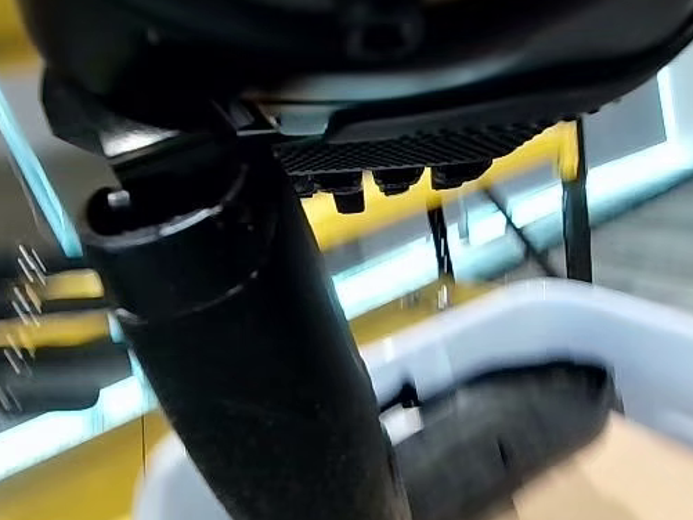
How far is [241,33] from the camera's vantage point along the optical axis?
0.051 meters

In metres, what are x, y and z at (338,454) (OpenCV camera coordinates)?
(-0.002, 0.039, 0.082)

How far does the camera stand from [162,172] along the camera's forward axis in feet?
0.212

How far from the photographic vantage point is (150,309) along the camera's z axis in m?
0.064

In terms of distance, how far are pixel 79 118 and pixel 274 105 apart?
2.8 cm

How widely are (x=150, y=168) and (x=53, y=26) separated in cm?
2.0

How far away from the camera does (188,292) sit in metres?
0.063

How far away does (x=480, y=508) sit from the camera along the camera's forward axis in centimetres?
27.7

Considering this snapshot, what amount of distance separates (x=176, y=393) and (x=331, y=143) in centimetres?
5.2

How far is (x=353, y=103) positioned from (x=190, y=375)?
50mm

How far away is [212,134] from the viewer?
6.4cm

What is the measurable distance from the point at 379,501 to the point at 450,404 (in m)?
0.293

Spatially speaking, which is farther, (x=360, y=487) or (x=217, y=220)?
(x=360, y=487)

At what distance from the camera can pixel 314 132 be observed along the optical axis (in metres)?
0.068

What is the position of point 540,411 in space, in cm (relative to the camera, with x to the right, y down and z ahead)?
(15.5, 12.1, 33.1)

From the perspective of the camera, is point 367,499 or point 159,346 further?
point 367,499

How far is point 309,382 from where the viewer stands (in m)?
0.075

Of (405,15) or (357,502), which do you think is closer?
(405,15)

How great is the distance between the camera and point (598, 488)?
0.881 feet

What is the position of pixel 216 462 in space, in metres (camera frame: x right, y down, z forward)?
(-0.025, 0.039, 0.079)

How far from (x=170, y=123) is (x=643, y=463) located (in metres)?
0.344
